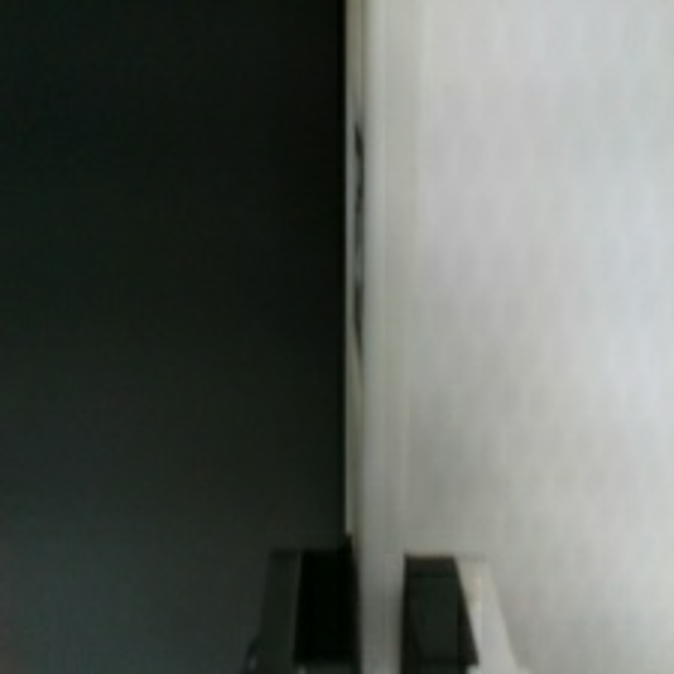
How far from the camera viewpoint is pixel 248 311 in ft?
0.404

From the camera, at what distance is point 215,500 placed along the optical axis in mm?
135

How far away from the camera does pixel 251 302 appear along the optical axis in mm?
123

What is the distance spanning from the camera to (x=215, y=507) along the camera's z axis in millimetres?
135

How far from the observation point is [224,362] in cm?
12.6

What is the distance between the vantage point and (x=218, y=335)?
0.407 ft
